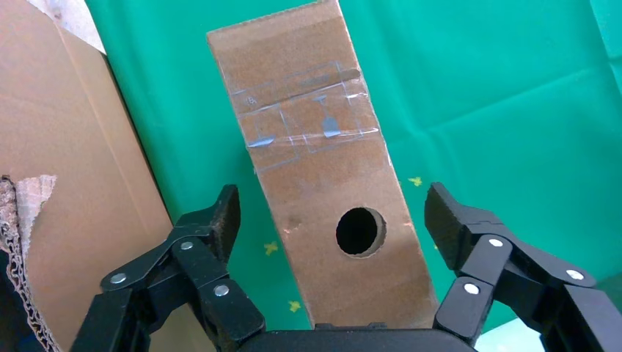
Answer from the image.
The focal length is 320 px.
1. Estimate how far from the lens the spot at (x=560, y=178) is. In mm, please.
401 mm
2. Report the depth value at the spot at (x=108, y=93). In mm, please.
297 mm
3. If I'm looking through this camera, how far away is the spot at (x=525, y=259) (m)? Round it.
0.10 m
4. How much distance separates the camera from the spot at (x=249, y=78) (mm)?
126 mm
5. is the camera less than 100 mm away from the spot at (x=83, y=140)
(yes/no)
no
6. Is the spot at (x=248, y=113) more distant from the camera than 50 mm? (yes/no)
yes
